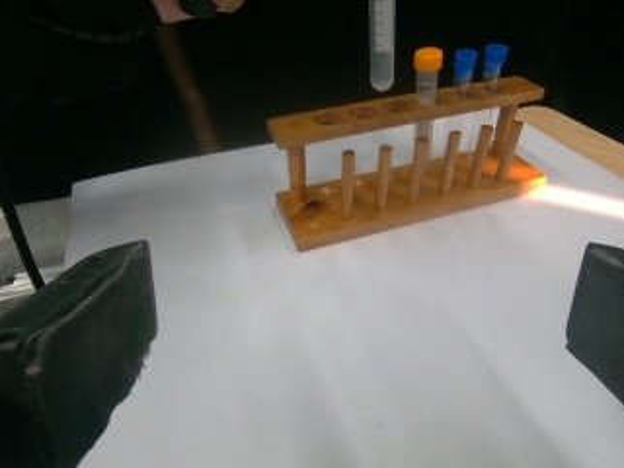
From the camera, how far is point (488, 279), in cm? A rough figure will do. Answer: Around 31 centimeters
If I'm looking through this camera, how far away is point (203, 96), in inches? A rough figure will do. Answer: Around 42 inches
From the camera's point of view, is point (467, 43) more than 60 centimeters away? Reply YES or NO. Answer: YES
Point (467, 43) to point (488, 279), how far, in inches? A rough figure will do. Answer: Around 46 inches
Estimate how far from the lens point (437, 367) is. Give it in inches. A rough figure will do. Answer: Around 10 inches
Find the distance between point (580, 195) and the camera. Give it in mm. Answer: Around 382 millimeters
